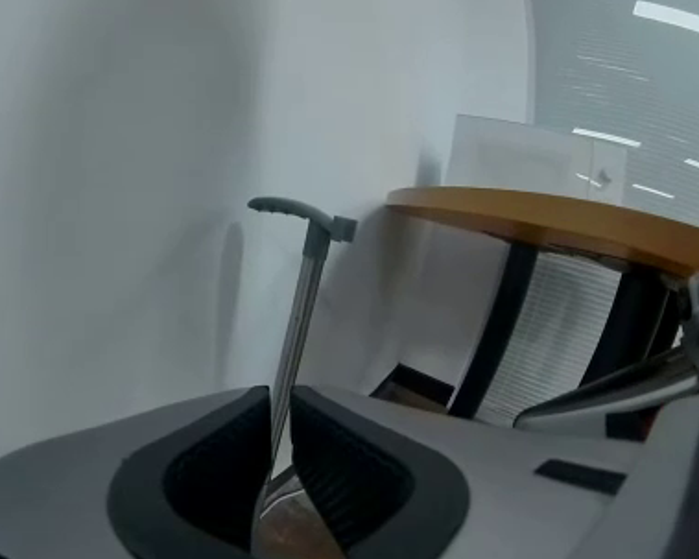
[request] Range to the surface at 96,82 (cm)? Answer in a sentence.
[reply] Along the camera's viewing axis, the surface at 96,82 is 11.4 cm out.
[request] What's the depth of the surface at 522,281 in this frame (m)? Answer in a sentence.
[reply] The camera is separated from the surface at 522,281 by 0.655 m.
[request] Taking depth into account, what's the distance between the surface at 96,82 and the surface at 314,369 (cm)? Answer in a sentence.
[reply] The actual distance between the surface at 96,82 and the surface at 314,369 is close to 52.8 cm.
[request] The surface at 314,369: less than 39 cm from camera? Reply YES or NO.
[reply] NO
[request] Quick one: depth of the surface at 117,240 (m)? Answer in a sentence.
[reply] The estimated depth of the surface at 117,240 from the camera is 0.168 m.
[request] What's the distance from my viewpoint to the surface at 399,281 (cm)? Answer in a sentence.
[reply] From where the picture was taken, the surface at 399,281 is about 82.2 cm away.
